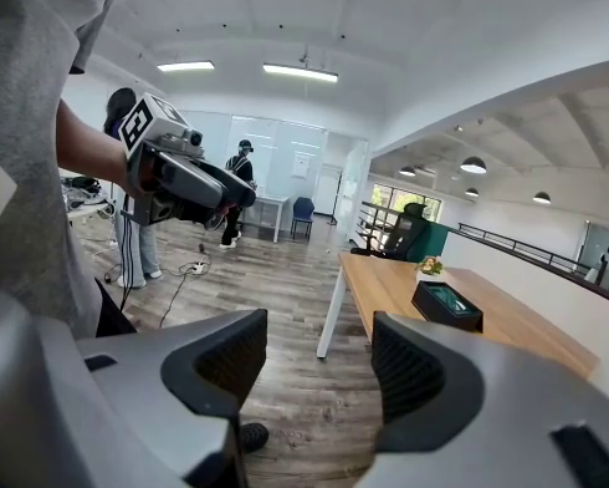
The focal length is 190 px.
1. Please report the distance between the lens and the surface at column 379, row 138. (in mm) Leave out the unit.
3520
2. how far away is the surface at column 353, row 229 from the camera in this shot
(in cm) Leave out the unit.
437
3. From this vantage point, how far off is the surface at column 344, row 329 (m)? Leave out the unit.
1.54
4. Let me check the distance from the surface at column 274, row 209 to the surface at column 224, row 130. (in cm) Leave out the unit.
219
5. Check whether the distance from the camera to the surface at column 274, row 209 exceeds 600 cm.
No
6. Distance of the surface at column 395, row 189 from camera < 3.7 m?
No
